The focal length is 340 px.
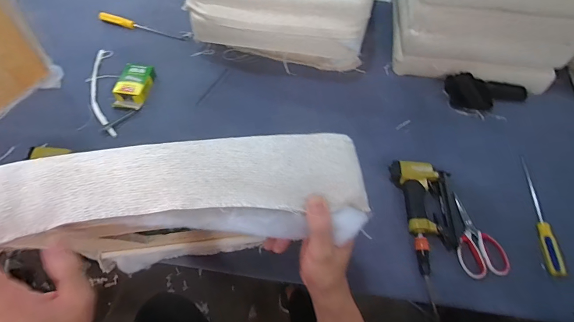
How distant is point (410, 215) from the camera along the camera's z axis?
30.42 inches

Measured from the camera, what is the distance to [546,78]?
0.98m

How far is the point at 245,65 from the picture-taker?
1.02 metres

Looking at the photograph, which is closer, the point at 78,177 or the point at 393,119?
the point at 78,177

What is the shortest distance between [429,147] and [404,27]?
1.145 feet

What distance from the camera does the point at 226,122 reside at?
2.977ft

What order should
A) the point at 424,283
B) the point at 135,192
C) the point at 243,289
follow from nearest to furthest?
the point at 135,192, the point at 424,283, the point at 243,289

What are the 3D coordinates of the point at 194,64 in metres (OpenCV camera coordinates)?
(-0.277, -0.289, 1.019)

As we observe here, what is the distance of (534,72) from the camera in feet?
3.17

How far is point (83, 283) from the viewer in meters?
0.32

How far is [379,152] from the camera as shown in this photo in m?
0.87

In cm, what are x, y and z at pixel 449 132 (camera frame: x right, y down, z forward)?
(43.6, -7.6, 91.2)

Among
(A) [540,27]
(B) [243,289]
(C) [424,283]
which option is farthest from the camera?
(B) [243,289]

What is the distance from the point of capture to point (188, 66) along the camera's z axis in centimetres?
101.3

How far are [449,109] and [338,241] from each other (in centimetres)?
73.8

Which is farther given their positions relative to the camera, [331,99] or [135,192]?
[331,99]

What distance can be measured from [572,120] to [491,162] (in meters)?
0.30

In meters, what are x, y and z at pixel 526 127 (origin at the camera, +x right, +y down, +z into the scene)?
(0.692, -0.097, 0.986)

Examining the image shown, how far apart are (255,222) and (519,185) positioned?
80.5 cm

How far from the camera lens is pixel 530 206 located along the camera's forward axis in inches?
32.30

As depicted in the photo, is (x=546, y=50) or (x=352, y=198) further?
(x=546, y=50)

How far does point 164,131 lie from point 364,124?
0.53 metres

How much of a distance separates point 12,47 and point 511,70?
1.31m
